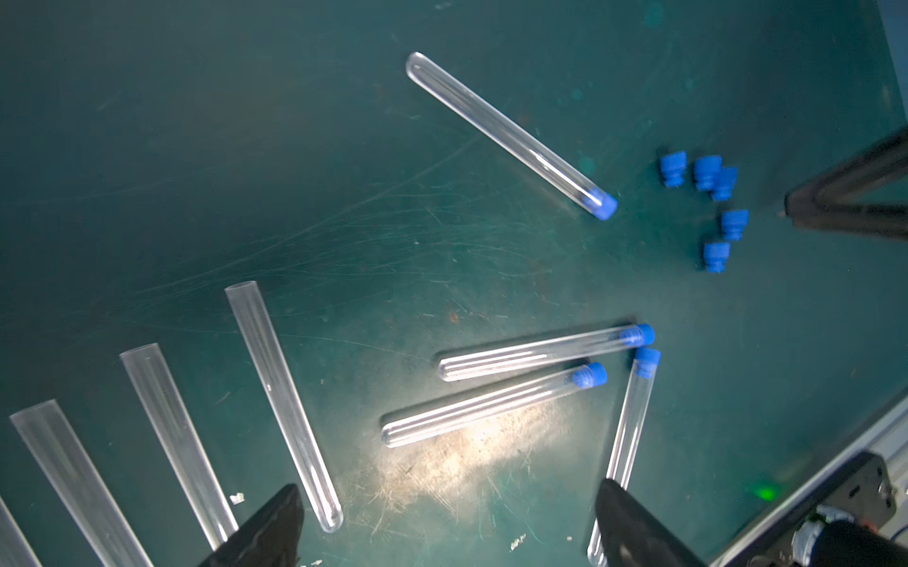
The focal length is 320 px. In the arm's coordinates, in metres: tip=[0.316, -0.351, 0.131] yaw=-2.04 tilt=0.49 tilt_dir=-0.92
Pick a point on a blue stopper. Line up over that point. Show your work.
Blue stopper: pixel (591, 376)
Spot straight below the gripper: (410, 373)
Offset right in the image: about 0.126 m
Offset up in the image: about -0.007 m
Image right, in the arm's axes = (cos(yaw), sin(yaw)) = (cos(-2.04), sin(-2.04)) = (-0.452, -0.892)
Image up, in the arm's axes = (-sin(yaw), cos(yaw)) = (0.892, -0.452)
Move = offset right * image right + offset up * image up = 0.126 * (-0.452, -0.892) + (-0.007) * (0.892, -0.452) = (-0.063, -0.109) m
New position = tip + move = (0.316, -0.351) + (-0.063, -0.109) = (0.253, -0.460) m
Distance to move = sqrt((-0.063)^2 + (-0.109)^2) = 0.126 m
Lined up already (within 0.02 m)? 0.126 >= 0.02, so no
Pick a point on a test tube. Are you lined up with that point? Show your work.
Test tube: pixel (423, 72)
Spot straight below the gripper: (410, 373)
Offset right in the image: about 0.008 m
Offset up in the image: about 0.178 m
Image right, in the arm's axes = (cos(yaw), sin(yaw)) = (cos(-2.04), sin(-2.04)) = (-0.452, -0.892)
Image up, in the arm's axes = (-sin(yaw), cos(yaw)) = (0.892, -0.452)
Move = offset right * image right + offset up * image up = 0.008 * (-0.452, -0.892) + 0.178 * (0.892, -0.452) = (0.155, -0.088) m
New position = tip + move = (0.316, -0.351) + (0.155, -0.088) = (0.471, -0.439) m
Distance to move = sqrt(0.155^2 + (-0.088)^2) = 0.178 m
Lined up (within 0.02 m)? 0.178 >= 0.02, so no
